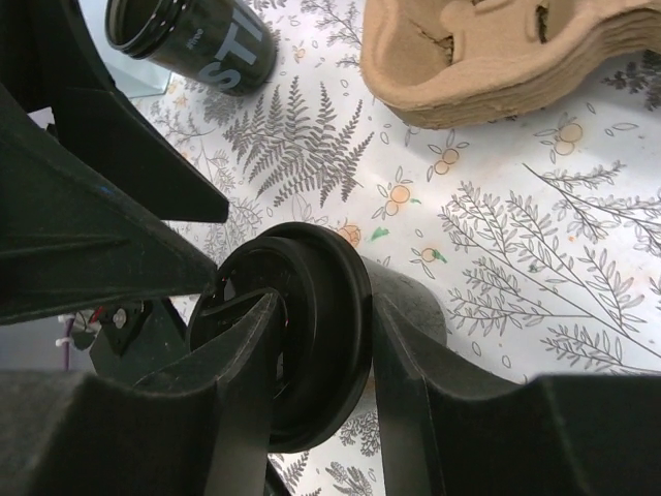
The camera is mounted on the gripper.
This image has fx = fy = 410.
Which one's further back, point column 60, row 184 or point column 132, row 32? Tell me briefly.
Point column 132, row 32 is more distant.
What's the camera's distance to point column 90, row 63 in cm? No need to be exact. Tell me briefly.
It's 17 cm away.
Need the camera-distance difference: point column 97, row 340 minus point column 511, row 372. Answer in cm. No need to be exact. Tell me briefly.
The gap is 24 cm.
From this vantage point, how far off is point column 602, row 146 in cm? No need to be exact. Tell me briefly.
The camera is 19 cm from point column 602, row 146.
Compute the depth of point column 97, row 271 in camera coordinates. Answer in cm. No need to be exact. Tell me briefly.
14 cm.
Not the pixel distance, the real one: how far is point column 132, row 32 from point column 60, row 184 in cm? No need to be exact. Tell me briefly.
23 cm
